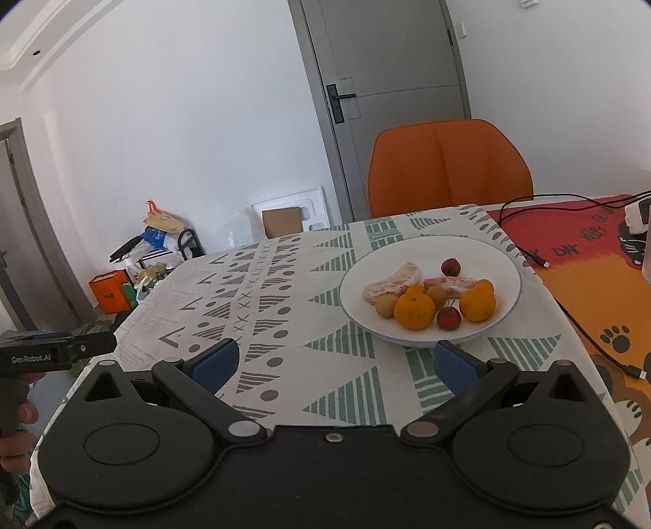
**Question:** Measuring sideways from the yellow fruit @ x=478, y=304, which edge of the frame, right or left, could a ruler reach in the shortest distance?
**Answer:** right

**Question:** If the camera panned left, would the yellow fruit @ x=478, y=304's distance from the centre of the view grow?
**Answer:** yes

